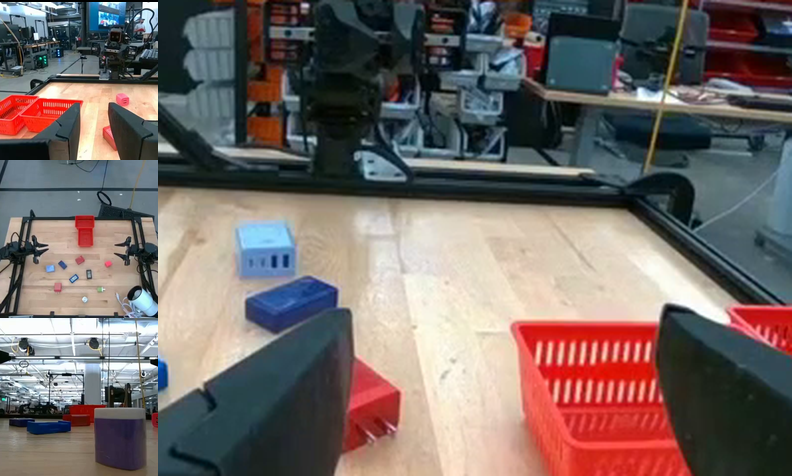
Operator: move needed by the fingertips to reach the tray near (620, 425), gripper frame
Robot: right by 9.9 cm / down by 19.6 cm / forward by 22.6 cm
